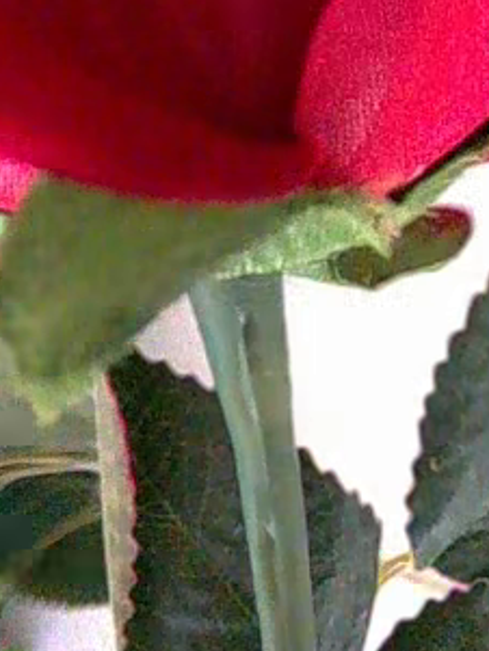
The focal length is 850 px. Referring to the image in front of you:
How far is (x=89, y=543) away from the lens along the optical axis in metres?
0.223

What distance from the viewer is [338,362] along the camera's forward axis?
0.201m

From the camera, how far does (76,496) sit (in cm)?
22.0

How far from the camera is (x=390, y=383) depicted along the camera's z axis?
0.200 meters

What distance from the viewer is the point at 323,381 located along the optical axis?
20.3cm

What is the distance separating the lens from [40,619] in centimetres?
24.0
